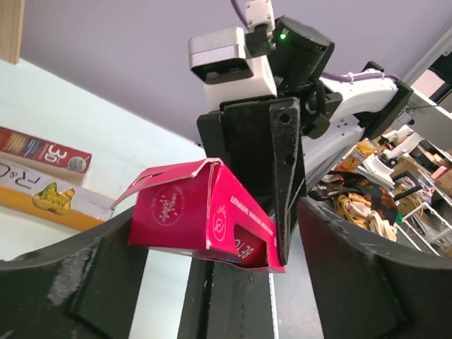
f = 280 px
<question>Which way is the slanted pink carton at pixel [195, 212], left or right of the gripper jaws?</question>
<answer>My answer: left.</answer>
